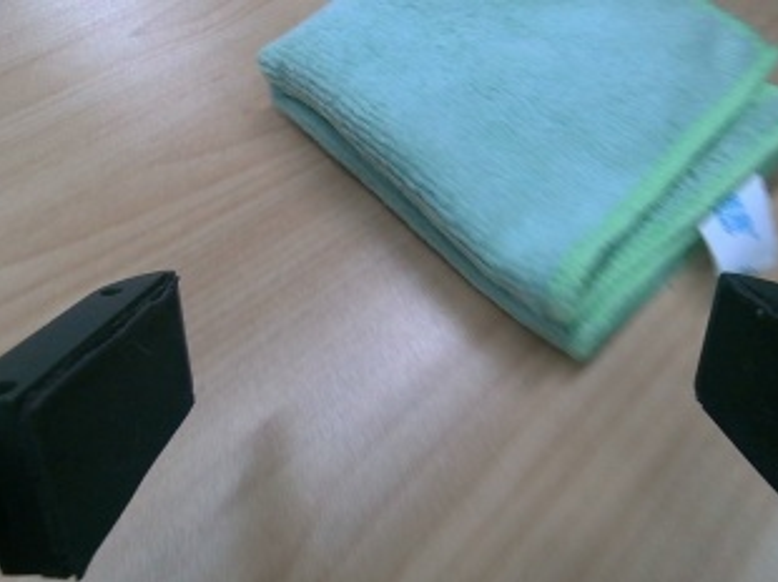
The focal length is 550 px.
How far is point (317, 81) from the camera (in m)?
0.157
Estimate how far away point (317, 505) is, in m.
0.123
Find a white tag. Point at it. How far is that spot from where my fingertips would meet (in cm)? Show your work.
Where the fingertips would meet: pixel (457, 311), depth ~ 11.2 cm
White tag: pixel (739, 227), depth ~ 14.2 cm
Ahead = object depth - fingertip depth = 14.2 - 11.2 = 3.0 cm
Right of the fingertips ~ 7.7 cm
Down from the fingertips ~ -2.2 cm
Total distance = sqrt(ahead**2 + right**2 + down**2) = sqrt(3.0**2 + 7.7**2 + (-2.2)**2) = 8.6 cm
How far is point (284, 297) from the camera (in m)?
0.146
